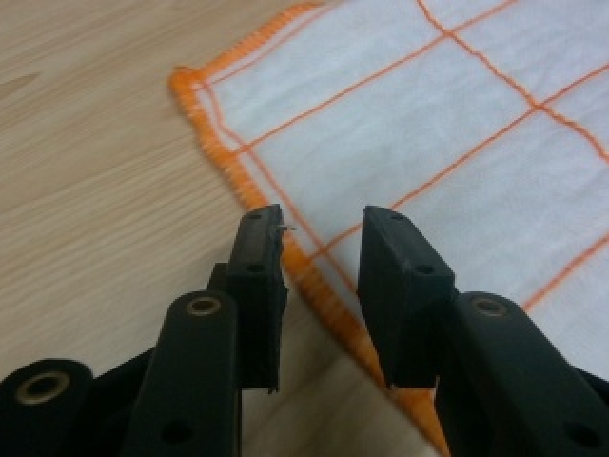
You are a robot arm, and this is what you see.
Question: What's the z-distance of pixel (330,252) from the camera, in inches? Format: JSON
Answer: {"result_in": 4.9}

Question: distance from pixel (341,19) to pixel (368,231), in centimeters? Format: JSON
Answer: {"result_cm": 11.6}

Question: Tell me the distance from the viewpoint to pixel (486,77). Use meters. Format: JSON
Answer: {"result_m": 0.153}

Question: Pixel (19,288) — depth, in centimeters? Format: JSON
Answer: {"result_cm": 12.2}

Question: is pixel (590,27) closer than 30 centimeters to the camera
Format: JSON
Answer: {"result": true}

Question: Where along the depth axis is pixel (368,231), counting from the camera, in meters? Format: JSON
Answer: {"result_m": 0.095}

